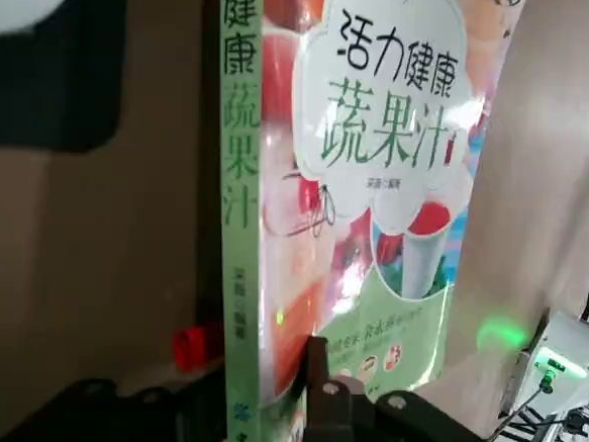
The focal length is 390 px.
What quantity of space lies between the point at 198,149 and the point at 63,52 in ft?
0.145

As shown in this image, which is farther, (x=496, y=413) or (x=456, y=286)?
(x=496, y=413)

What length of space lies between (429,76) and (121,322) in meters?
0.145

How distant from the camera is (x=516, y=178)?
1.174 ft

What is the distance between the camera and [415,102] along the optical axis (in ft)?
0.504

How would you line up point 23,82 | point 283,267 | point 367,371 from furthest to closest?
point 367,371 > point 283,267 > point 23,82

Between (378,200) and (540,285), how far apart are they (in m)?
0.586

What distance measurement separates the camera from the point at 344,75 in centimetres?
12.4

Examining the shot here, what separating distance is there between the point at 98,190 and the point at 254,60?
56 mm

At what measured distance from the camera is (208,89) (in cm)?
12.3

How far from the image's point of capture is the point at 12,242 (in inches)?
3.93

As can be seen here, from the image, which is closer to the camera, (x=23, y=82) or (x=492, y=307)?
(x=23, y=82)

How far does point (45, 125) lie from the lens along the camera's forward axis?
96 mm

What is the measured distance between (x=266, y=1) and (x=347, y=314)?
0.115 m

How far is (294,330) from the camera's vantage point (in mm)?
132

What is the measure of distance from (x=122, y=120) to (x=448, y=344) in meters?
0.361

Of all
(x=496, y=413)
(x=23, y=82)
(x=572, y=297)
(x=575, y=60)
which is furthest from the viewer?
(x=572, y=297)

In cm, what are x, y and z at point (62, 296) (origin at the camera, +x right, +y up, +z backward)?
(-6.6, -2.2, -11.2)

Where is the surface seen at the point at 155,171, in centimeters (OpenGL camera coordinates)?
(-4.2, 1.5, -12.0)

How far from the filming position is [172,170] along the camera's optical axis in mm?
123

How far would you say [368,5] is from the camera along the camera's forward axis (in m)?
0.123

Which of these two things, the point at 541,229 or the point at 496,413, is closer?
the point at 541,229

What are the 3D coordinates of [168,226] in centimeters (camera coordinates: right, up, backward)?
(-4.1, -0.2, -12.8)
